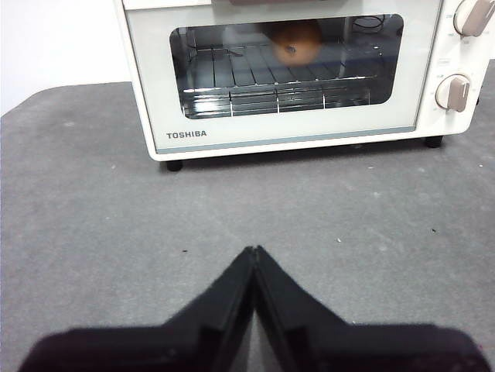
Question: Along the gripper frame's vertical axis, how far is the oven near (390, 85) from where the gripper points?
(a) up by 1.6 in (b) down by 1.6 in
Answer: a

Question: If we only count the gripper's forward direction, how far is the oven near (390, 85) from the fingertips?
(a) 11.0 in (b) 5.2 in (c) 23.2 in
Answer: a

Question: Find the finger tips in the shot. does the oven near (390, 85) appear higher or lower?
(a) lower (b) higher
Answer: b

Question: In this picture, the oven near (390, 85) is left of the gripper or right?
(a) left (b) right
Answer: b

